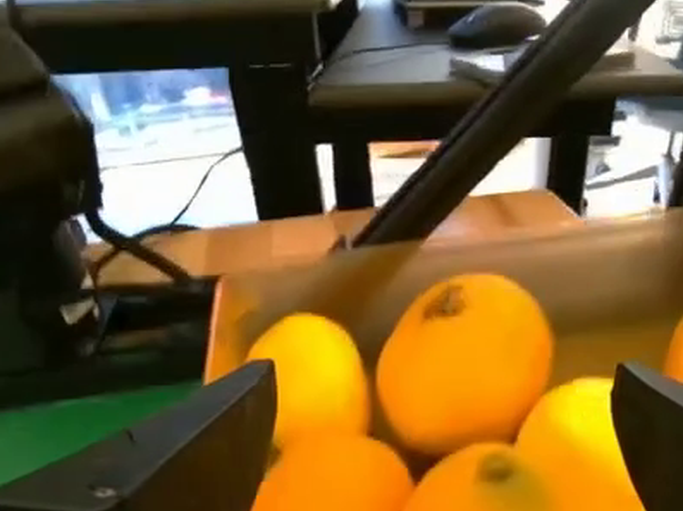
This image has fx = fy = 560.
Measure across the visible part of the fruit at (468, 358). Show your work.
Real size ≈ 7.7 cm
Opposite edges: (409, 446), (518, 285)
Size in the image = √((518 − 409)² + (446 − 285)²) = 194 px
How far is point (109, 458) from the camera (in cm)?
6.5
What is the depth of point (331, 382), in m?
0.20
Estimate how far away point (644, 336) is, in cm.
28.2
